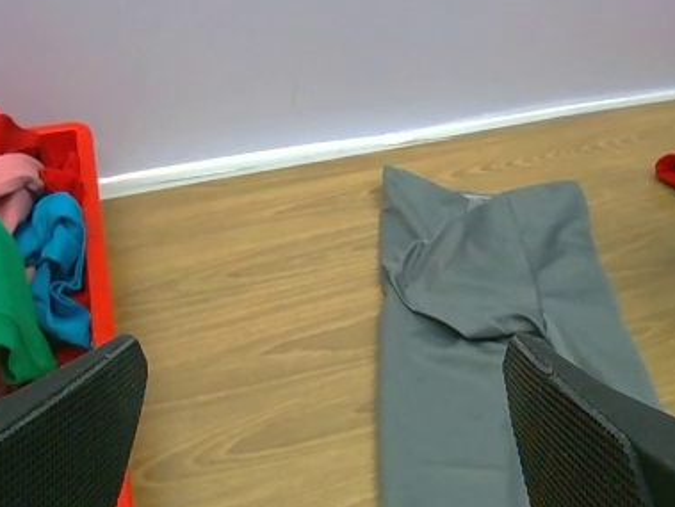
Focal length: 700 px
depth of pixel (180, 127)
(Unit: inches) About 27.4 inches
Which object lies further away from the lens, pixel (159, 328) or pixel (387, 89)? Pixel (387, 89)
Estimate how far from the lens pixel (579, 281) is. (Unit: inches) About 23.4 inches
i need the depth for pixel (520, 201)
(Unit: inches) About 26.3 inches
